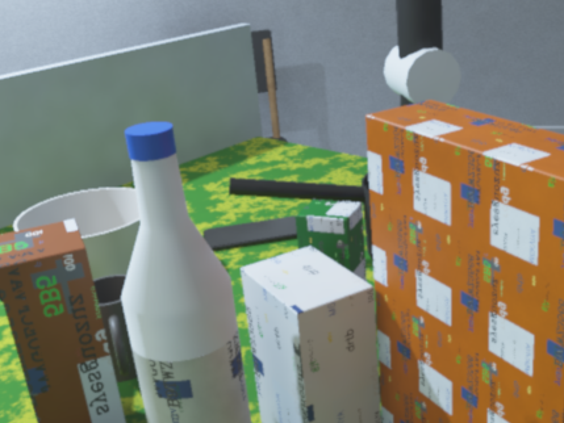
the point at (299, 373) camera distance (metres): 0.549
the phone at (251, 234) range from camera (metres): 1.056
sensor-to-box at (506, 319) distance (metres): 0.427
straight-line distance the phone at (251, 234) to the box at (506, 319) (metres): 0.653
depth order the point at (470, 122) vs the point at (216, 229) - farther: point at (216, 229)
closest between the point at (438, 407) and the point at (128, 104): point at (438, 407)
the point at (345, 171) depth from viewpoint (metres): 1.293
